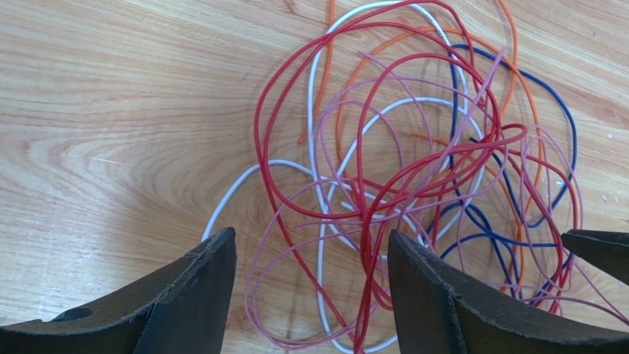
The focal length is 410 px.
**Question:** If I'm looking through this camera, how far away is pixel 319,258?
**Answer:** 18.4 cm

**Question:** Using depth, how far is pixel 382,282 from pixel 589,143?
**Answer:** 16.6 cm

**Question:** does pixel 589,143 exceed 10 cm in distance from the camera
True or false?
**Answer:** true

**Question:** Could you work out the distance between pixel 13,0 and pixel 420,269?
**Answer:** 16.9 cm

**Question:** In the actual world, pixel 319,258 is how far from pixel 228,139?
**Answer:** 6.6 cm

**Question:** what depth is pixel 228,139 at
**Answer:** 17.3 cm

